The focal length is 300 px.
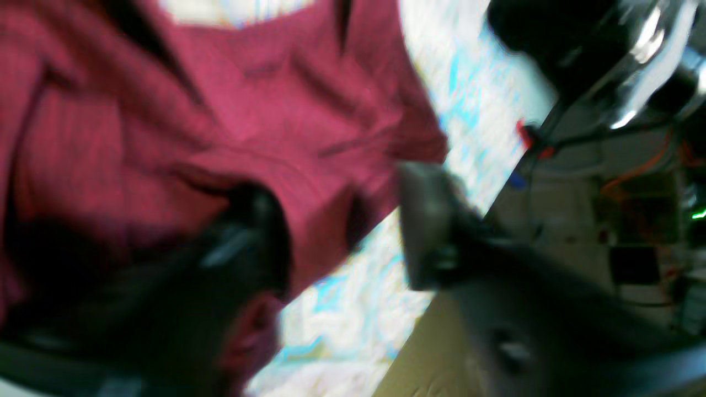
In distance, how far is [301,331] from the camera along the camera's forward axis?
0.202 meters

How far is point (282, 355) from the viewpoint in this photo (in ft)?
0.628

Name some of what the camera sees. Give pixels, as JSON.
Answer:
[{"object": "t-shirt", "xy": [231, 110]}]

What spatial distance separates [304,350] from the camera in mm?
202
